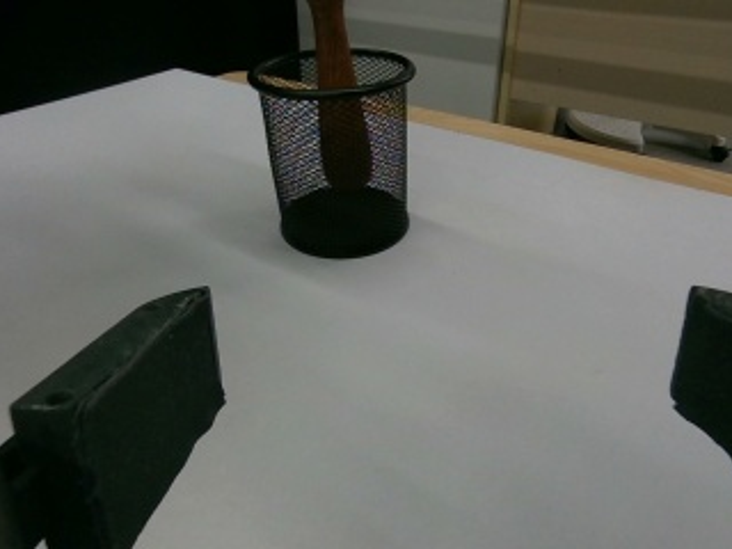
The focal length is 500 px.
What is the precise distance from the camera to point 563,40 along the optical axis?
1.293 metres

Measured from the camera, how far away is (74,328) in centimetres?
25.7

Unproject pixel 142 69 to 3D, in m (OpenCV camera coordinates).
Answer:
(-0.502, -0.464, 1.158)

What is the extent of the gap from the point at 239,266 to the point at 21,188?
8.33 inches

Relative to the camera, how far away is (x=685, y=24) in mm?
1110

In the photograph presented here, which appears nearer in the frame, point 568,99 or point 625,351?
point 625,351

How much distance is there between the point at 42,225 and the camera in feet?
1.121

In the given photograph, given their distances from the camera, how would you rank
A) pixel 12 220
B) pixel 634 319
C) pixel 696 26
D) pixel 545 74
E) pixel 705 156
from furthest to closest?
1. pixel 705 156
2. pixel 545 74
3. pixel 696 26
4. pixel 12 220
5. pixel 634 319

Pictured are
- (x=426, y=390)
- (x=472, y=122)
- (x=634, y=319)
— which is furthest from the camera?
(x=472, y=122)

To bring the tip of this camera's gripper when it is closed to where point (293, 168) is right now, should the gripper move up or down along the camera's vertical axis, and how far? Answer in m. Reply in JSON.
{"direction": "up", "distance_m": 0.064}

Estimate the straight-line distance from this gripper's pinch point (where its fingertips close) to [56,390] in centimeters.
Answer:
7.4

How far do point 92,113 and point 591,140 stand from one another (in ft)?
5.825

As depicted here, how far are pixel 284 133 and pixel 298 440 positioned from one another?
15.4 centimetres

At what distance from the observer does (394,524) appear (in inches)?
6.61

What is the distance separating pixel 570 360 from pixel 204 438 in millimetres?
161

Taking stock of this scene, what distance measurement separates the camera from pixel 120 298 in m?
0.275

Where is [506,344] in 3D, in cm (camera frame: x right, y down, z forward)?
(6.8, 3.3, 23.4)

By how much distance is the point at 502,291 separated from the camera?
26.5cm

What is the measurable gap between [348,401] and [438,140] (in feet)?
0.961

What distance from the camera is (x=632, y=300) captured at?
25.4 centimetres

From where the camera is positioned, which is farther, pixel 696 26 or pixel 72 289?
pixel 696 26

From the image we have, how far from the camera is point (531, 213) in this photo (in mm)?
331

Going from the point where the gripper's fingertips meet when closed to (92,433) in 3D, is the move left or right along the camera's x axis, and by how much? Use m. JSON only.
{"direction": "left", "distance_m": 0.048}

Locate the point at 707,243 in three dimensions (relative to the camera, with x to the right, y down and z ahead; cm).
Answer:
(21.3, -1.9, 29.3)

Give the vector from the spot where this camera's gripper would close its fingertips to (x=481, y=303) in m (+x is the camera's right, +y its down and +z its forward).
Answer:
(0.044, 0.009, 0.148)

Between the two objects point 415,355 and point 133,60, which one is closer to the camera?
point 415,355

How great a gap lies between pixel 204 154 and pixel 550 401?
0.344 metres
